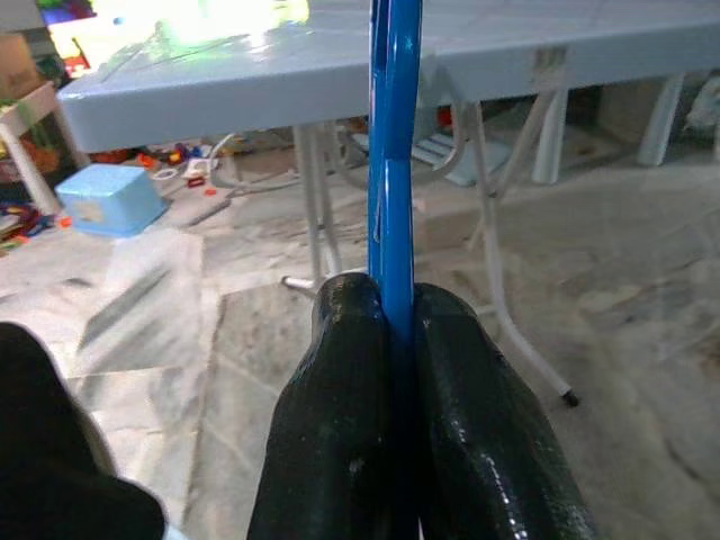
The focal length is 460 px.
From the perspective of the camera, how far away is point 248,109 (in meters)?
0.355

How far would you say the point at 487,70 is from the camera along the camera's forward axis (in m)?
0.375

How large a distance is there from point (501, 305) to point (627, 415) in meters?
0.310

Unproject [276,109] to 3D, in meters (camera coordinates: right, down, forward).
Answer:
(-0.070, -0.124, 0.359)

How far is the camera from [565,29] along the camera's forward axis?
0.399m

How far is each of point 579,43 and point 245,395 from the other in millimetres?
857

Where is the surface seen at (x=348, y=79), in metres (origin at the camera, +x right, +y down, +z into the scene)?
(-0.013, -0.147, 0.355)

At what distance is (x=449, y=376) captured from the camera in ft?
0.209

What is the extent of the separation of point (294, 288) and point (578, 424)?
0.730m

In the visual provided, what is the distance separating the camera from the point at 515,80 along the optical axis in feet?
1.266

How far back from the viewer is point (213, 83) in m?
0.344

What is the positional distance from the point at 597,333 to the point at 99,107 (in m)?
1.036

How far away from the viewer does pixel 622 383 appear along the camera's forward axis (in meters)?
0.922

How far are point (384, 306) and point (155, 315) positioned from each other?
47.88 inches

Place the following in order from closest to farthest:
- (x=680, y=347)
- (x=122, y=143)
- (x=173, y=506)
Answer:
1. (x=122, y=143)
2. (x=173, y=506)
3. (x=680, y=347)

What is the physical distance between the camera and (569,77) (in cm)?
39.5

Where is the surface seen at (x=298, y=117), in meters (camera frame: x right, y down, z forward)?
(-0.053, -0.120, 0.364)

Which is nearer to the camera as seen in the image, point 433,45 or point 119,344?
point 433,45

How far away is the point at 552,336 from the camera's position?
1.033 m

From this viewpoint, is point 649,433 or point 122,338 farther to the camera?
point 122,338

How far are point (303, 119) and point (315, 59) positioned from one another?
5.1 centimetres

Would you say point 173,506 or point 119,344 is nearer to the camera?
point 173,506

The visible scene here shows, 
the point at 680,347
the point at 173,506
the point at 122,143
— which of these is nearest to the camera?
the point at 122,143
